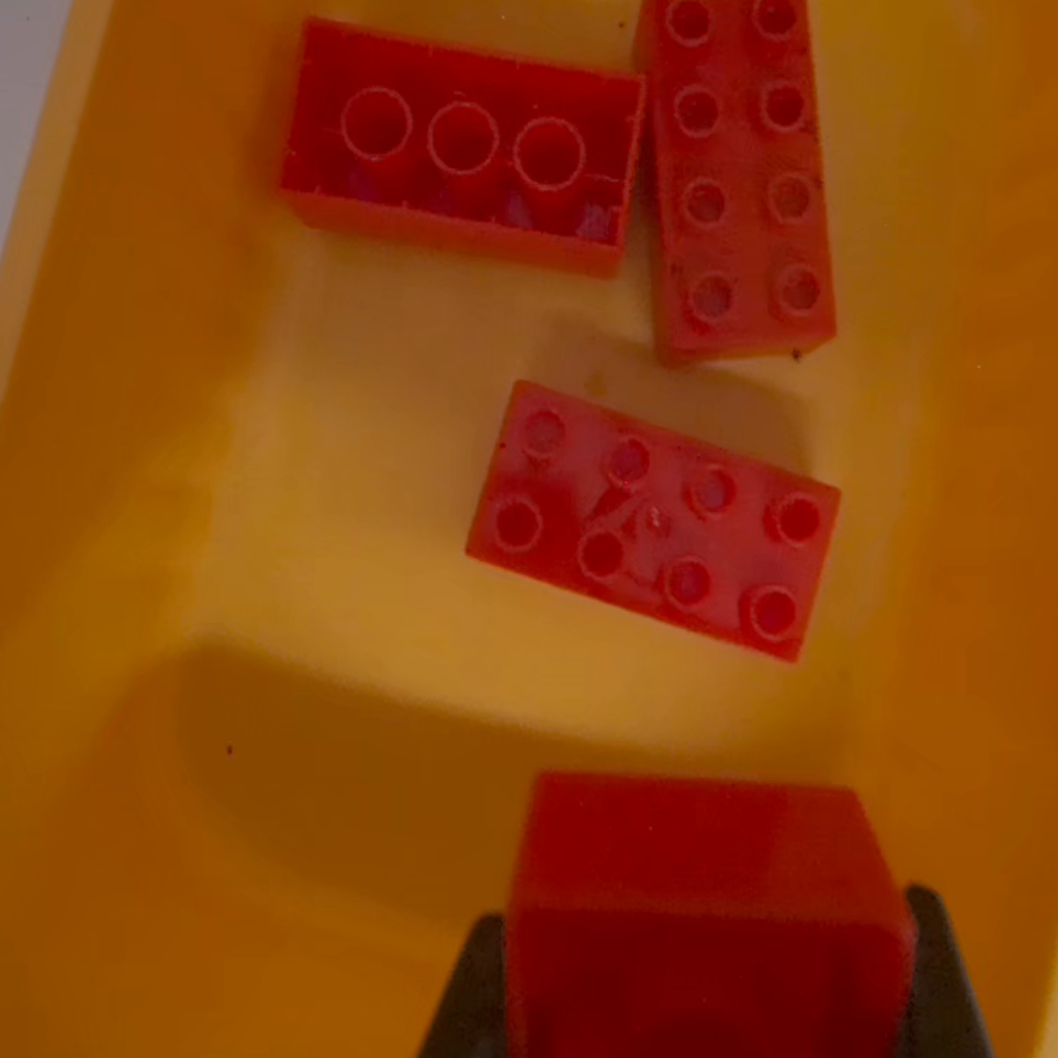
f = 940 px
Input: With the red lego at (476, 152) as the goal, is the required motion of the yellow-orange tub at (223, 713) to the left or to the right in the image?
Output: Right.
Input: If you start at the yellow-orange tub at (223, 713) and move toward the red lego at (476, 152) in the picture, do you go down or up?
Output: Up.
